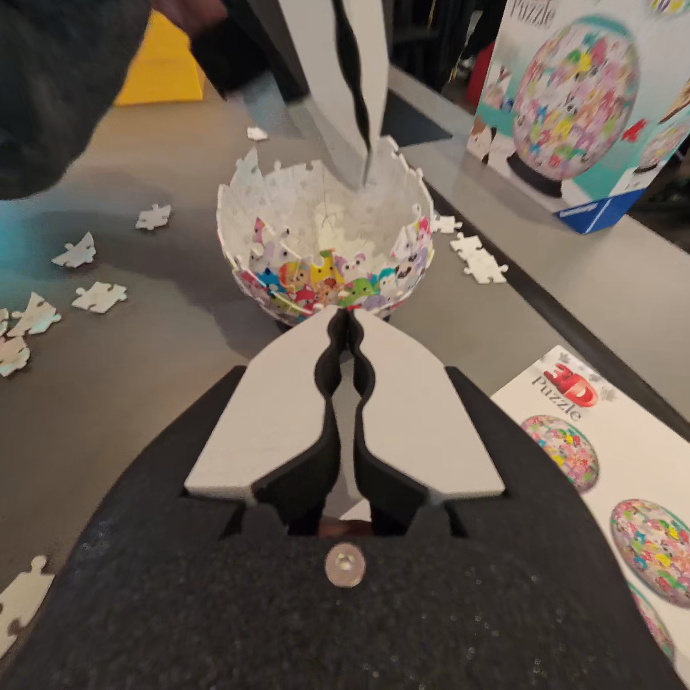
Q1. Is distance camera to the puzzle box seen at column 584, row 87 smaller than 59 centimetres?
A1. Yes

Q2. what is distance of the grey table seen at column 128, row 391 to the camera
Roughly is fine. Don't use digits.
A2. Twenty-one centimetres

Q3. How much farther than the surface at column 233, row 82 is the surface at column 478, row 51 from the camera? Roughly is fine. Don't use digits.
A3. Two hundred three centimetres

